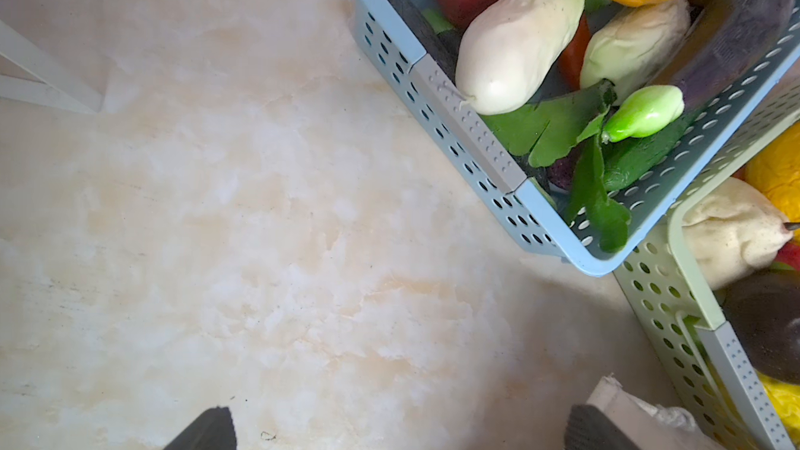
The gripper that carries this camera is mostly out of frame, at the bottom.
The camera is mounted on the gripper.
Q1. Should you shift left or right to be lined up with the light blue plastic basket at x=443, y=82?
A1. right

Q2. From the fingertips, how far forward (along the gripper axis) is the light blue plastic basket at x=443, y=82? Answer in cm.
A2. 14

